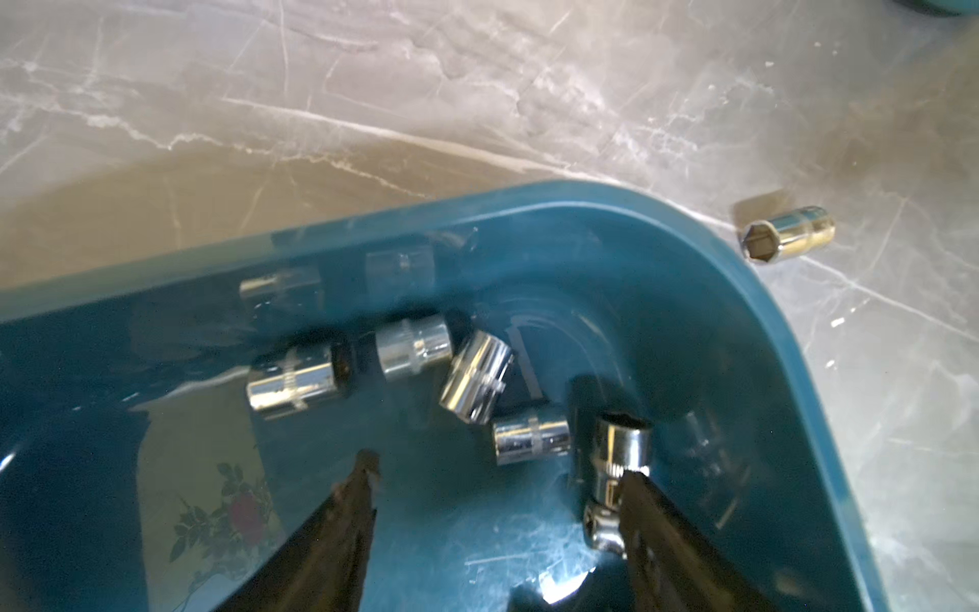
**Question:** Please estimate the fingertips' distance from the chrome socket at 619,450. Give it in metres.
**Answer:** 0.043

